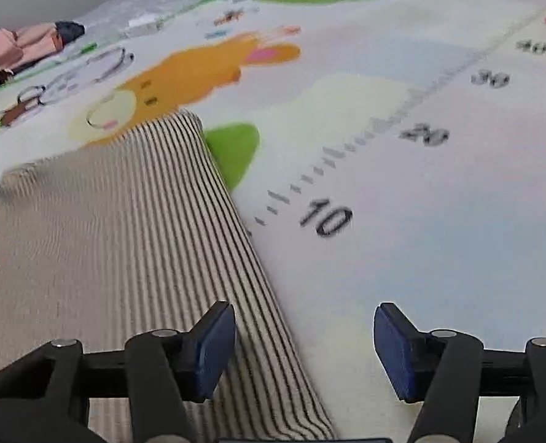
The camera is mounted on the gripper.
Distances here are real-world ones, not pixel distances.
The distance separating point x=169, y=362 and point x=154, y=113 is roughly 15.0 in.
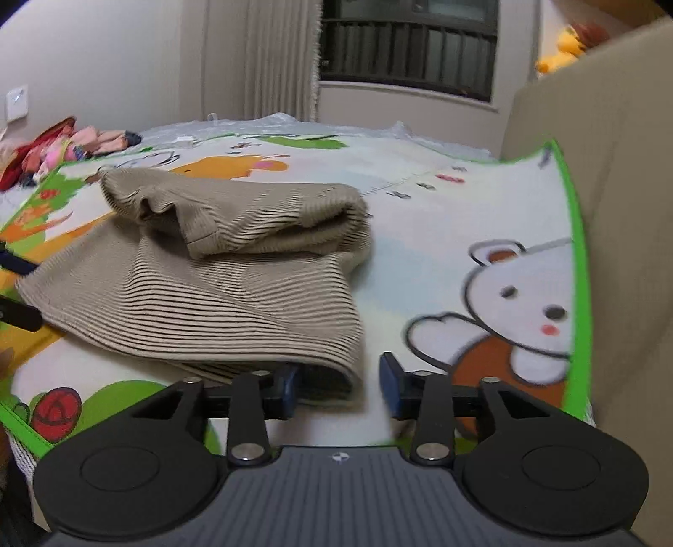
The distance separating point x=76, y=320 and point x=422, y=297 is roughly 10.4 in.
